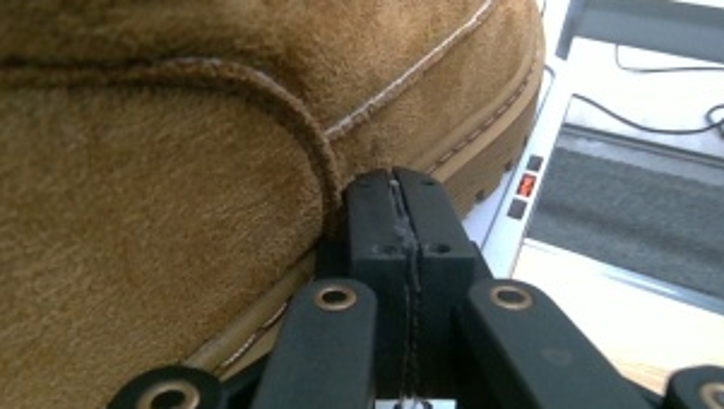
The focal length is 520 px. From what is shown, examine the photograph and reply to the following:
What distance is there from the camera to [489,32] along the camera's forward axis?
0.482ft

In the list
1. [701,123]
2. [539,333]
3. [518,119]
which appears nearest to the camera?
[539,333]

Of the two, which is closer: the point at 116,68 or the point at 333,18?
the point at 116,68

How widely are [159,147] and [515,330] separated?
0.058m

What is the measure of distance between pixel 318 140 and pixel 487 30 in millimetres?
75

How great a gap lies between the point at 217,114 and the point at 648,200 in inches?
58.30

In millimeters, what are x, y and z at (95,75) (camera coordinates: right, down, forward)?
(-37, -18, 70)

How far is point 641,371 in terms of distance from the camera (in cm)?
31.9

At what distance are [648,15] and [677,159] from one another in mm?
411

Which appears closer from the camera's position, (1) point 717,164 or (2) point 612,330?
(2) point 612,330

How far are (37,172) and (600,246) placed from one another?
1322 millimetres

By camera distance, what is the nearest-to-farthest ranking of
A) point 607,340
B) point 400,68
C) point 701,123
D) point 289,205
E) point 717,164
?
point 289,205 < point 400,68 < point 607,340 < point 717,164 < point 701,123

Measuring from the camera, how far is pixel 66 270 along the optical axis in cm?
7.7

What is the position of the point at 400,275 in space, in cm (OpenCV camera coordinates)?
(0.6, 1.0, 7.9)

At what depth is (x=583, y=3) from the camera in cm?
140.1

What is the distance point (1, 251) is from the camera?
0.070 m

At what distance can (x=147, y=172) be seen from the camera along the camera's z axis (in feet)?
0.263

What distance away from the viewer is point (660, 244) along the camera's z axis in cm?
125.0

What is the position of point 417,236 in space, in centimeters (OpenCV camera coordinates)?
(0.9, 0.5, 8.3)

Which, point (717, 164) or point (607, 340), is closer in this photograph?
point (607, 340)

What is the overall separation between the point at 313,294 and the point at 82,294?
3.8 centimetres

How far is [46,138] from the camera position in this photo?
2.71 inches

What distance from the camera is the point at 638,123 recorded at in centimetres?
160.2
